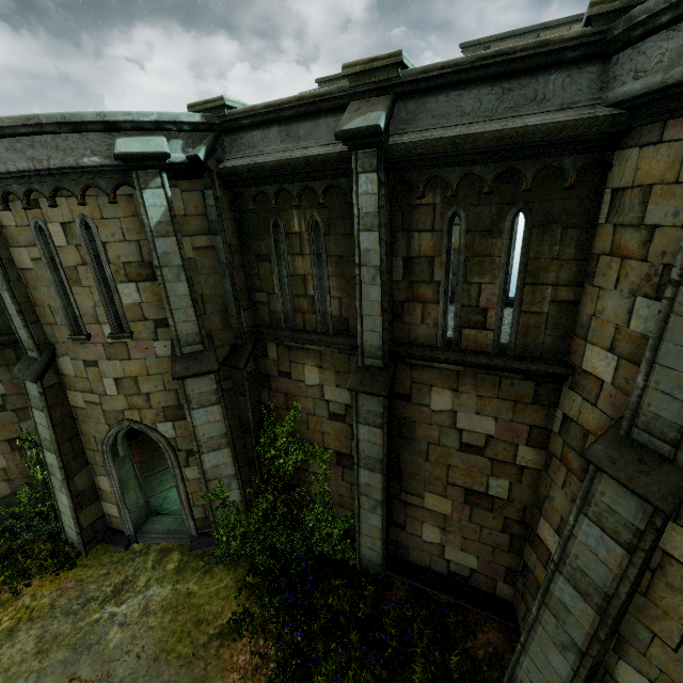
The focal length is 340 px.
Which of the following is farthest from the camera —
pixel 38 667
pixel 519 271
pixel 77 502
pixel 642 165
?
pixel 77 502

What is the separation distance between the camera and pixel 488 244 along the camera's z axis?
18.5ft

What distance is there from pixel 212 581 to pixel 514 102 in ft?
38.3

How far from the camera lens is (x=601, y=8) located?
3910 mm

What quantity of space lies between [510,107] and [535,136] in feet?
1.93

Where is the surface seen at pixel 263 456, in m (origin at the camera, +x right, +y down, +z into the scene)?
(-2.16, 3.16, 9.40)

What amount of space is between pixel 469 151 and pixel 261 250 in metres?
4.59

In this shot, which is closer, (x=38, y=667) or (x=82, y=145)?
(x=82, y=145)

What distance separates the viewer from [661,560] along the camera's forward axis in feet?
14.7

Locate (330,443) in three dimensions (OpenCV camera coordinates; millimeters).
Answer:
(-282, 2567, 8602)

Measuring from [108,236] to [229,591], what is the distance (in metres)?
8.63

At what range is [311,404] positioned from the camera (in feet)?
28.0

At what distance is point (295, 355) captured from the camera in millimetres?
8312

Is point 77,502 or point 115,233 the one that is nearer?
point 115,233

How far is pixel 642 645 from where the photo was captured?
190 inches

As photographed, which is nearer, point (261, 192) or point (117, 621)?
point (261, 192)

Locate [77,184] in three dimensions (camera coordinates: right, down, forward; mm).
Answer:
(-5048, -3009, 6527)

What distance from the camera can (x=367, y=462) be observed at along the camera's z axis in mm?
7578

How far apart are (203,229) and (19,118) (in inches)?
129

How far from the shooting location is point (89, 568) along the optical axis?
30.3ft

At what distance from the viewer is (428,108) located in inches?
205

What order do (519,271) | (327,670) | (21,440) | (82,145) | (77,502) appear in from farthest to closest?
(21,440) > (77,502) > (327,670) > (82,145) > (519,271)

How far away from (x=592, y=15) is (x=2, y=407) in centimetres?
1491
